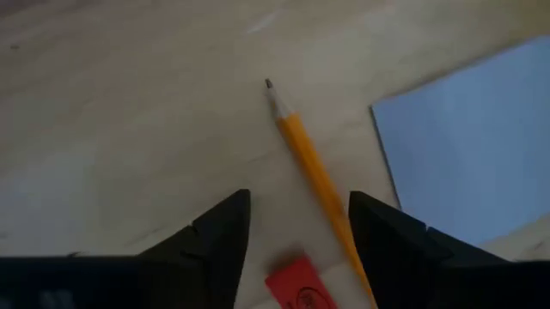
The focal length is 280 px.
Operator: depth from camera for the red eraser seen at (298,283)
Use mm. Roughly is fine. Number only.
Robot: 114
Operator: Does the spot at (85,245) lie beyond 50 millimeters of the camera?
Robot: Yes.
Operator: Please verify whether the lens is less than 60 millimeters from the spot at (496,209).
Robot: No.
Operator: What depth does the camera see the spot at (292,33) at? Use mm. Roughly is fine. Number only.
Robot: 100
